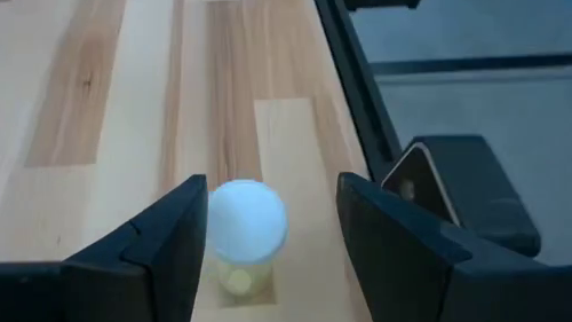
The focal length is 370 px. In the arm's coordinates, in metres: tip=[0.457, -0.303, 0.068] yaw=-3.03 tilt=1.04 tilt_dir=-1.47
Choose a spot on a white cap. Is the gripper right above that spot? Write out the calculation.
White cap: pixel (248, 218)
Where the gripper would land: (270, 201)
Gap right in the picture ≈ -0.007 m
Gap up in the picture ≈ -0.006 m
Picture right, in the arm's axes = (cos(yaw), sin(yaw)) = (cos(-3.03), sin(-3.03)) = (-0.994, -0.111)
Picture up, in the arm's axes = (-sin(yaw), cos(yaw)) = (0.111, -0.994)
Move = gap right * picture right + gap up * picture up = -0.007 * (-0.994, -0.111) + (-0.006) * (0.111, -0.994) = (0.006, 0.007) m
Goal = tip + move = (0.457, -0.303) + (0.006, 0.007) = (0.463, -0.296) m
Length of the move = sqrt(0.006^2 + 0.007^2) = 0.009 m
Lined up (within 0.02 m)? 0.009 < 0.02, so yes
